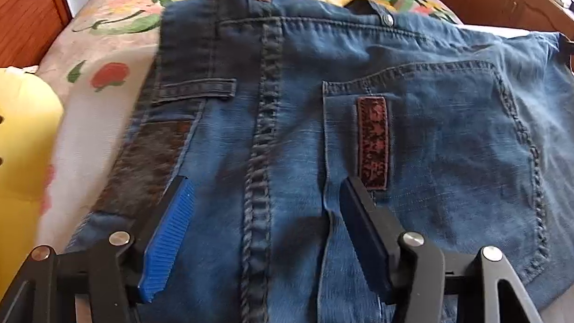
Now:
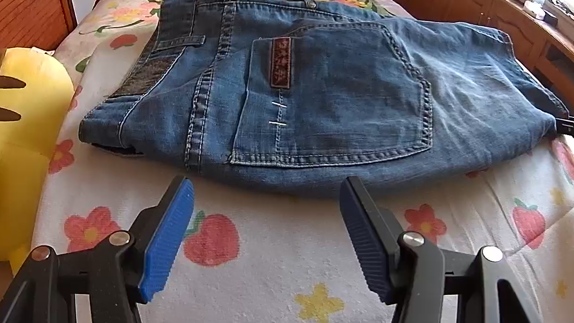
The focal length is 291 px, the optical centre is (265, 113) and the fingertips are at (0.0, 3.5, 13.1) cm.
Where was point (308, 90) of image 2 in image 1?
[412, 189]
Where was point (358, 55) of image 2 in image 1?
[470, 119]
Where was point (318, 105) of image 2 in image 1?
[428, 216]
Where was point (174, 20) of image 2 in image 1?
[182, 48]
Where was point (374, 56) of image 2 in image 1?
[487, 116]
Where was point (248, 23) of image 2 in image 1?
[304, 57]
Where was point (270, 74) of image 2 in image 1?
[358, 169]
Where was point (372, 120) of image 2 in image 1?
[491, 231]
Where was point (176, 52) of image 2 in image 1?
[191, 109]
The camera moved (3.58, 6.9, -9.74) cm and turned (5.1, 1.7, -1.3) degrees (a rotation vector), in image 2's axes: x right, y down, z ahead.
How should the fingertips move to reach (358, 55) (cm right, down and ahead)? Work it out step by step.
In image 1: (470, 119)
Lens distortion: too large to triangulate
Estimated depth: about 23.7 cm
Right of the camera: about 8.0 cm
Down from the camera: about -4.9 cm
Offset = (right, down, depth) - fingertips = (8.0, -4.9, 23.7) - (0.0, 3.5, 13.1) = (8.0, -8.4, 10.6) cm
Between the fingers? no
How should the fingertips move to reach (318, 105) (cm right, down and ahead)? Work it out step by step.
In image 1: (428, 216)
Lens distortion: too large to triangulate
Estimated depth: about 21.3 cm
Right of the camera = (x - centre x) * depth / focal length = (318 - 265) * 21.3 / 291 = 3.9 cm
Down from the camera = (y - centre y) * depth / focal length = (105 - 113) * 21.3 / 291 = -0.6 cm
Offset = (right, down, depth) - fingertips = (3.9, -0.6, 21.3) - (0.0, 3.5, 13.1) = (3.9, -4.1, 8.2) cm
Between the fingers? no
